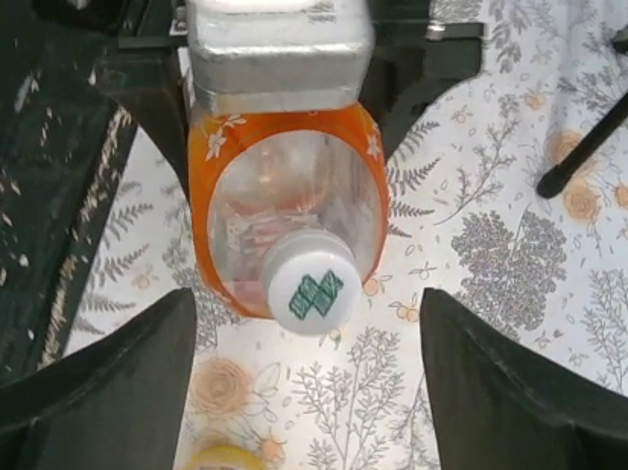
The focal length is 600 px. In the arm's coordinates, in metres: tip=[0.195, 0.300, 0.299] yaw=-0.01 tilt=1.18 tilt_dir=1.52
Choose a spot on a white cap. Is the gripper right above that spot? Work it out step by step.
White cap: at (310, 279)
Where the gripper would land: (299, 321)
Gap right in the picture ≈ 0.003 m
Gap up in the picture ≈ 0.011 m
Picture right, in the arm's axes = (cos(yaw), sin(yaw)) = (cos(-0.01), sin(-0.01)) = (1.000, -0.010)
Picture up, in the arm's axes = (-sin(yaw), cos(yaw)) = (0.010, 1.000)
Move = gap right × picture right + gap up × picture up = 0.003 × (1.000, -0.010) + 0.011 × (0.010, 1.000) = (0.003, 0.011) m
Goal = tip + move = (0.195, 0.300) + (0.003, 0.011) = (0.198, 0.311) m
Distance to move = √(0.003² + 0.011²) = 0.011 m
Lined up (within 0.02 m)? 0.011 < 0.02, so yes
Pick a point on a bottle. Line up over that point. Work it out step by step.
Bottle: at (288, 187)
Where the gripper would land: (299, 321)
Gap right in the picture ≈ -0.002 m
Gap up in the picture ≈ 0.050 m
Picture right, in the arm's axes = (cos(yaw), sin(yaw)) = (cos(-0.01), sin(-0.01)) = (1.000, -0.010)
Picture up, in the arm's axes = (-sin(yaw), cos(yaw)) = (0.010, 1.000)
Move = gap right × picture right + gap up × picture up = -0.002 × (1.000, -0.010) + 0.050 × (0.010, 1.000) = (-0.002, 0.050) m
Goal = tip + move = (0.195, 0.300) + (-0.002, 0.050) = (0.193, 0.350) m
Distance to move = √((-0.002)² + 0.050²) = 0.050 m
Lined up before moving (within 0.02 m)? 0.050 ≥ 0.02, so no
